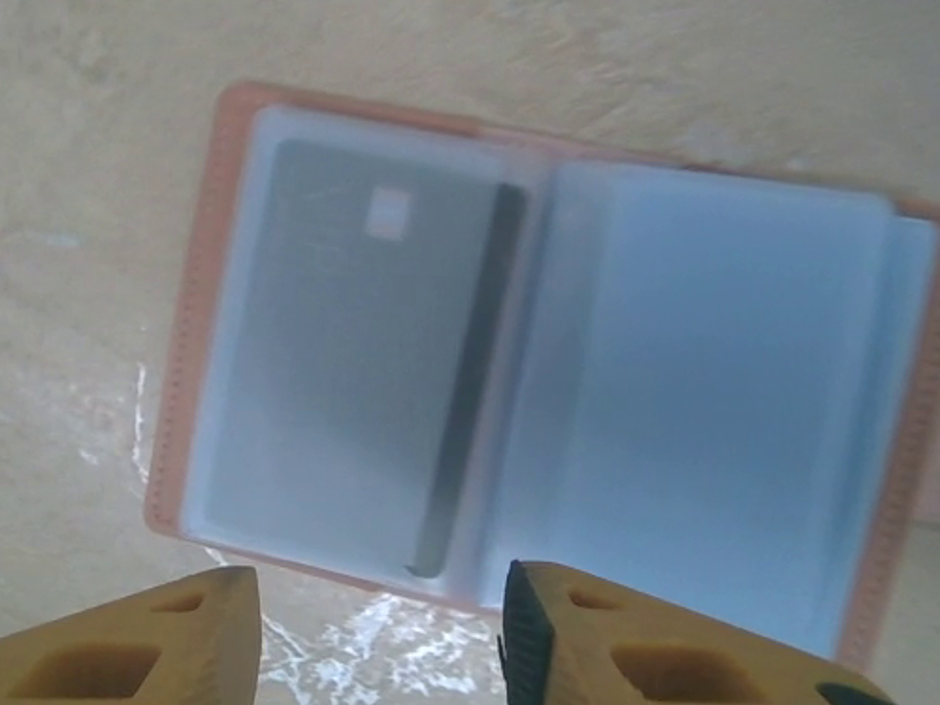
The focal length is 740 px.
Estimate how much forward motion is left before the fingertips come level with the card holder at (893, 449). Around 5.6 centimetres to go.
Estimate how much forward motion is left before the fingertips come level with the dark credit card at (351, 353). Around 7.2 centimetres to go.
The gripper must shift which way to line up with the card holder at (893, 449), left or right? Right, I think.
